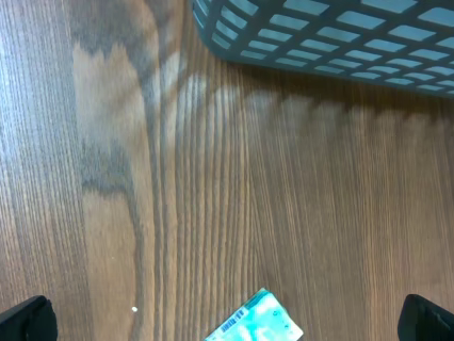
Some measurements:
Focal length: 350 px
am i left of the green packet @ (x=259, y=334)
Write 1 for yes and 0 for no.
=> 1
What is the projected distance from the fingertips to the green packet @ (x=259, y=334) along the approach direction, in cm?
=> Close to 15.0 cm.
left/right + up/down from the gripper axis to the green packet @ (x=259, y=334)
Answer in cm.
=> It's 2.9 cm to the right and 17.6 cm down in the gripper's frame.
